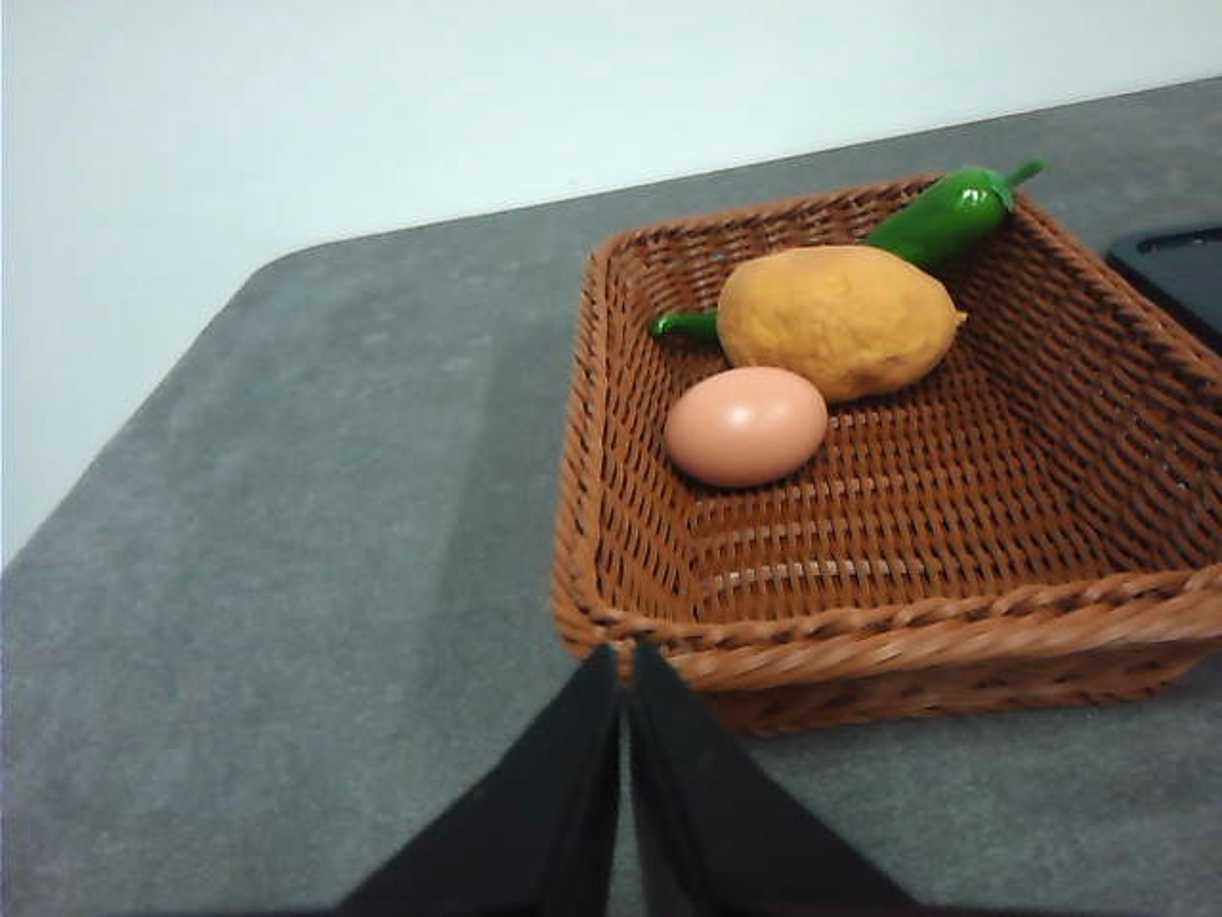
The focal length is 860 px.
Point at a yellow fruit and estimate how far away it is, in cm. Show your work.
Location: (846, 316)
Edges: (730, 278), (939, 356)
Span in pixels = √((939 - 730)² + (356 - 278)²) = 223 px
Real span ≈ 8.7 cm
Depth = focal length · real span / span in pixels = 860 · 8.7 / 223 = 33.6 cm
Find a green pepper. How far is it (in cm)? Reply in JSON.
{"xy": [965, 205], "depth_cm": 35.9}
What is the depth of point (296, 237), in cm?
70.5
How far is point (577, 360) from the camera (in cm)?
32.7
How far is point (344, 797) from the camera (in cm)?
25.2
